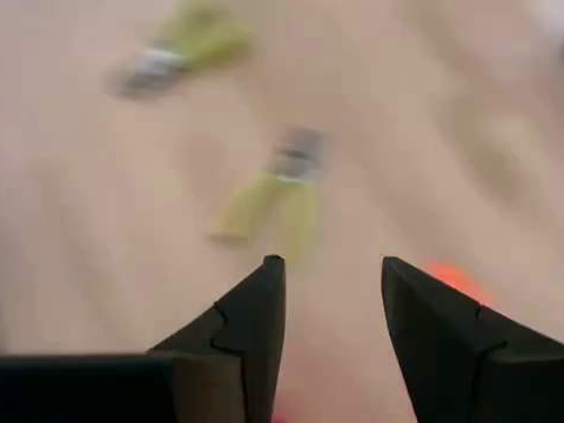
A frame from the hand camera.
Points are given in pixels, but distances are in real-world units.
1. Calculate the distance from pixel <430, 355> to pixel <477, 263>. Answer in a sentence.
Pixel <477, 263> lies at a distance from pixel <430, 355> of about 28.2 centimeters.
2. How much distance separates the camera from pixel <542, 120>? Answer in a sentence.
Pixel <542, 120> lies at roughly 36.2 centimeters from the camera.
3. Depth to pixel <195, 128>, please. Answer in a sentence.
From where the picture was taken, pixel <195, 128> is about 36.2 centimeters away.
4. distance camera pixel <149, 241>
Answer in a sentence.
The estimated depth of pixel <149, 241> from the camera is 32.8 centimeters.
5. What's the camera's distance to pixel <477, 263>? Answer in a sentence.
The distance from the camera to pixel <477, 263> is 32.0 centimeters.
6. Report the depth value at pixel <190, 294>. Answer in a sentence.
From the viewpoint of this photo, pixel <190, 294> is 31.4 centimeters away.
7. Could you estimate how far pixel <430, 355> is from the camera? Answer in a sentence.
The camera is separated from pixel <430, 355> by 7.4 centimeters.
